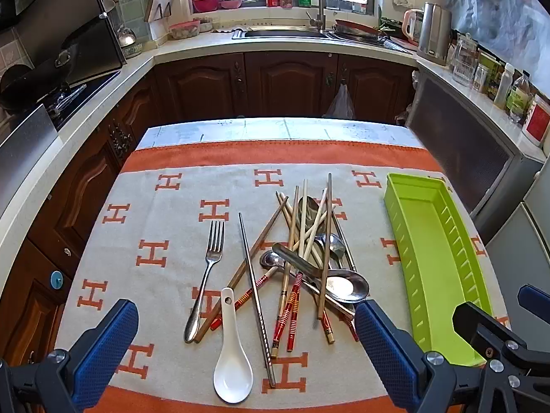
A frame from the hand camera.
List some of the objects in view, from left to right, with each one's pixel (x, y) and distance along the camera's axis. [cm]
silver fork: [213, 254], 34.1 cm
white spoon: [233, 375], 24.1 cm
metal spoon: [270, 259], 32.9 cm
metal spoon: [312, 206], 35.5 cm
metal spoon: [337, 247], 32.7 cm
metal spoon: [347, 286], 28.0 cm
green plastic tray: [442, 272], 28.7 cm

